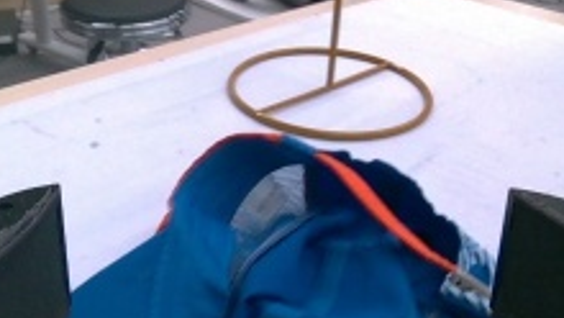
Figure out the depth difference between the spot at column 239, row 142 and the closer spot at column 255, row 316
4.8 cm

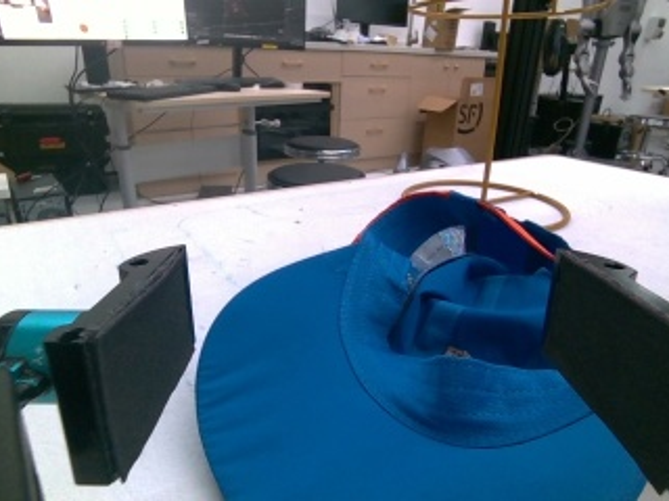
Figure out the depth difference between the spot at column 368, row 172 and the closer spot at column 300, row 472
306.0 cm

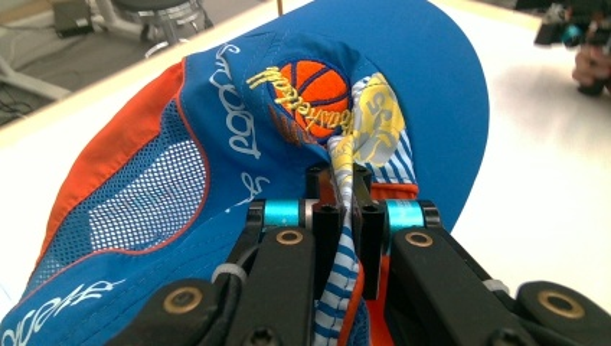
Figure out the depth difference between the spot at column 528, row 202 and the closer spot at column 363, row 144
15.7 cm

